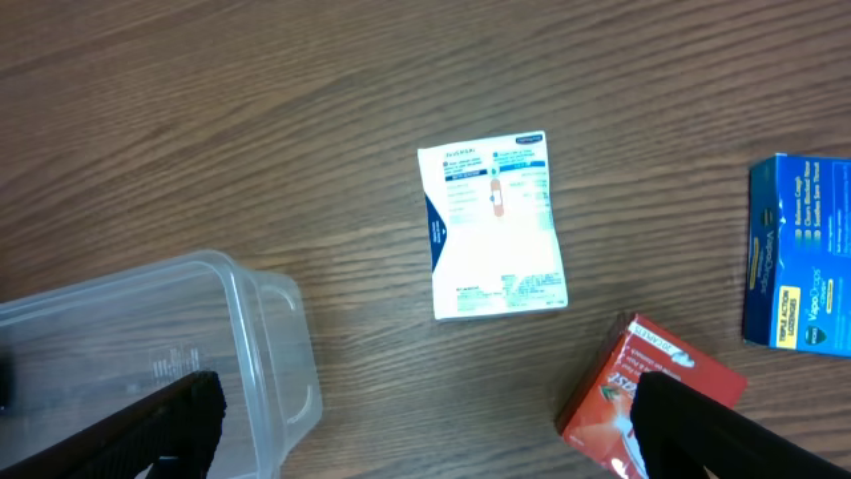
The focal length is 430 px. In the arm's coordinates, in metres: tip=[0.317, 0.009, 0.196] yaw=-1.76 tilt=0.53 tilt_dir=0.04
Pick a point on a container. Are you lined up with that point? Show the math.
Container: pixel (108, 337)
Going straight down, the gripper lands at: (459, 320)
Error right in the picture ~ -0.282 m
Error up in the picture ~ -0.023 m
Picture right, in the arm's axes = (cos(yaw), sin(yaw)) = (cos(-1.76), sin(-1.76)) = (-0.188, -0.982)
Picture up, in the arm's axes = (-sin(yaw), cos(yaw)) = (0.982, -0.188)
Move = error right * picture right + error up * picture up = -0.282 * (-0.188, -0.982) + (-0.023) * (0.982, -0.188) = (0.030, 0.281) m
Goal = tip + move = (0.317, 0.009) + (0.030, 0.281) = (0.347, 0.290) m
Distance to move = sqrt(0.030**2 + 0.281**2) = 0.283 m
Lined up (within 0.02 m)? 0.283 >= 0.02, so no
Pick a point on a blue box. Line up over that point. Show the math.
Blue box: pixel (799, 257)
Going straight down, the gripper lands at: (459, 320)
Error right in the picture ~ 0.192 m
Error up in the picture ~ 0.038 m
Picture right, in the arm's axes = (cos(yaw), sin(yaw)) = (cos(-1.76), sin(-1.76)) = (-0.188, -0.982)
Picture up, in the arm's axes = (-sin(yaw), cos(yaw)) = (0.982, -0.188)
Move = error right * picture right + error up * picture up = 0.192 * (-0.188, -0.982) + 0.038 * (0.982, -0.188) = (0.001, -0.196) m
Goal = tip + move = (0.317, 0.009) + (0.001, -0.196) = (0.318, -0.187) m
Distance to move = sqrt(0.001**2 + (-0.196)**2) = 0.196 m
Lined up before moving (within 0.02 m)? 0.196 >= 0.02, so no
